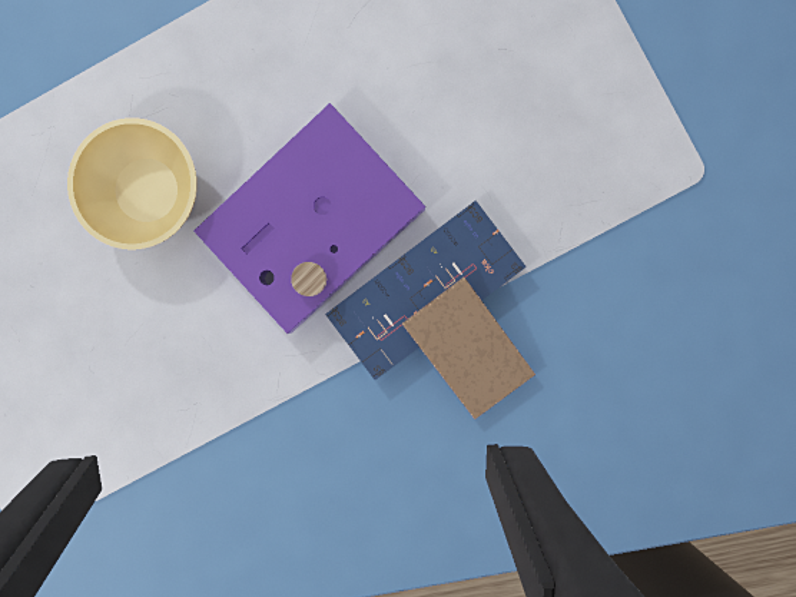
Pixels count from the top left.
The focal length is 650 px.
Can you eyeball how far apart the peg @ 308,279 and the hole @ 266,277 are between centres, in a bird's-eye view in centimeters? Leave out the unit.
3
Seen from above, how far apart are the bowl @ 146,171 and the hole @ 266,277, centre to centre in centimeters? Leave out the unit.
11
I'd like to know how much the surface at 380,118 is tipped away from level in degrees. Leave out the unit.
0
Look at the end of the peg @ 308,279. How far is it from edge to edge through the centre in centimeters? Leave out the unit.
2
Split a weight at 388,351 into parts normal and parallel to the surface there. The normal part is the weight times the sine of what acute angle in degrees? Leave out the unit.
90
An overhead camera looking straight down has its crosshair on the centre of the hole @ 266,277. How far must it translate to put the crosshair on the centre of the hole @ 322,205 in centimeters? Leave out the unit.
6
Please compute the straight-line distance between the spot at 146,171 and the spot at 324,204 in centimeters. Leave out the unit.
13
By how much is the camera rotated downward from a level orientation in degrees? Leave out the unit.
89
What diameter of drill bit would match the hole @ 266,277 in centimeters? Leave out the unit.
1
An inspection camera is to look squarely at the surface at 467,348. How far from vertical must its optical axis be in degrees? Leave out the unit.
9
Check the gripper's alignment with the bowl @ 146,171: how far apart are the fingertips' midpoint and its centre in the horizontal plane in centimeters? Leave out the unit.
19
